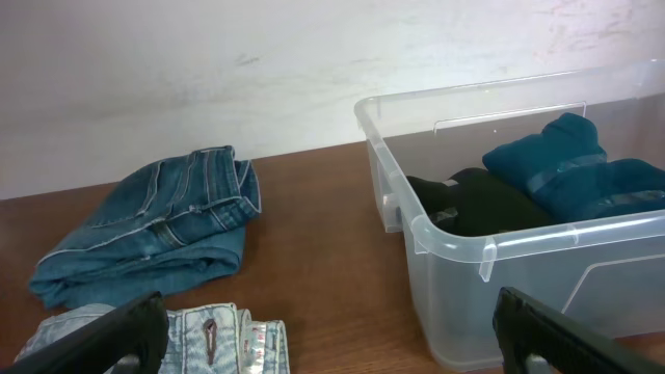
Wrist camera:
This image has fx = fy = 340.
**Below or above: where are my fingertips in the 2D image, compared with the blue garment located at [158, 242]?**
below

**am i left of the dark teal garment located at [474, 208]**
yes

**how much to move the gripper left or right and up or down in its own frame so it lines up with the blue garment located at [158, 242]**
left by 17.8 centimeters and down by 12.8 centimeters

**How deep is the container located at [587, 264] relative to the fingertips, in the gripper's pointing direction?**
7.9 centimeters

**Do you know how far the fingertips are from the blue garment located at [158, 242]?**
30.4 centimeters

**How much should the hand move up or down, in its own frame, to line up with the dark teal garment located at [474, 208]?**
down by 8.1 centimeters

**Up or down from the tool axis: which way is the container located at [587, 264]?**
down

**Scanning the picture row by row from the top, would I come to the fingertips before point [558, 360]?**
yes

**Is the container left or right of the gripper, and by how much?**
right by 14.4 centimeters

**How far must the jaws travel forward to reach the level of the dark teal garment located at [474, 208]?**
19.9 centimeters

